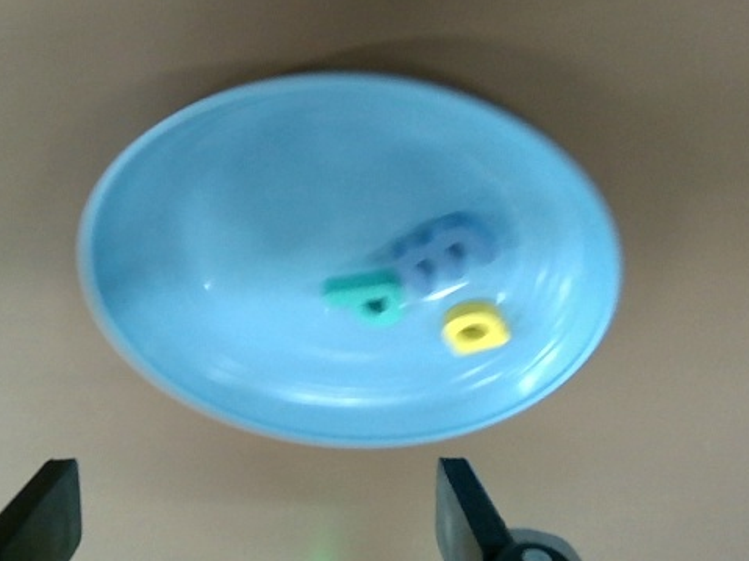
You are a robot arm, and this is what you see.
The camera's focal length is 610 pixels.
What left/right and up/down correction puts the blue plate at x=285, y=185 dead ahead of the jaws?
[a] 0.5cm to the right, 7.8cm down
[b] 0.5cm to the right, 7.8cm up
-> [b] 0.5cm to the right, 7.8cm up
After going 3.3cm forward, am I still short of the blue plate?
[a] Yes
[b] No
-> [a] Yes
